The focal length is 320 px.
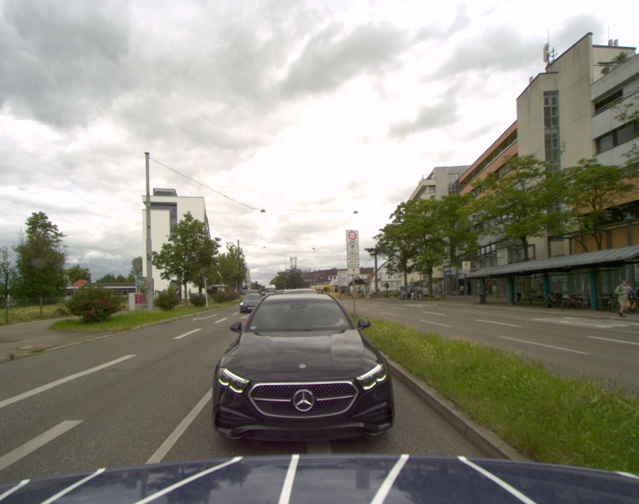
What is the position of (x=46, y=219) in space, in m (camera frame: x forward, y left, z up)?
(49.43, 43.45, 5.02)

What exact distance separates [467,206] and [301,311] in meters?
34.4

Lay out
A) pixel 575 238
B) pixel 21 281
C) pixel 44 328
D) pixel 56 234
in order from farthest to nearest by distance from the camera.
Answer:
pixel 56 234 > pixel 21 281 > pixel 575 238 > pixel 44 328

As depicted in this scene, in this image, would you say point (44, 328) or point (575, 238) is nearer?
point (44, 328)

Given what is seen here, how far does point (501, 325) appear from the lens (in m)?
15.3

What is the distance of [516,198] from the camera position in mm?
28938

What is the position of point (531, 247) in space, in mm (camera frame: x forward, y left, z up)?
(39578, -24267, 260)

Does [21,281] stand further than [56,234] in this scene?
No

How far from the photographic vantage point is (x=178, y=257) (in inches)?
1170

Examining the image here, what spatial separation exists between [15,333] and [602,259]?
98.8 feet

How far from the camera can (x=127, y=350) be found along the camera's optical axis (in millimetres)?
9222

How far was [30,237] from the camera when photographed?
45949 mm

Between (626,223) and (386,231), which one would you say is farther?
(386,231)

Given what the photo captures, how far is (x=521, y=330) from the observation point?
13686 mm

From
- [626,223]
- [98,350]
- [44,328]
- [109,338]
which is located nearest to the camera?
[98,350]

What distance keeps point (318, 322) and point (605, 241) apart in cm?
3555

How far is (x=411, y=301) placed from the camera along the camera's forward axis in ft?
130

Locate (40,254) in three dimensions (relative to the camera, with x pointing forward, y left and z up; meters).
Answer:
(43.00, 39.25, -0.40)

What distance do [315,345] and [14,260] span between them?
5655 centimetres

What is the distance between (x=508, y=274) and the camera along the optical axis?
99.5 feet

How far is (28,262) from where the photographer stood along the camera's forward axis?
42.8 meters

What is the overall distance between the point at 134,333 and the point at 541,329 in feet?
57.7

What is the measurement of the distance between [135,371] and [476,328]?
13.1m
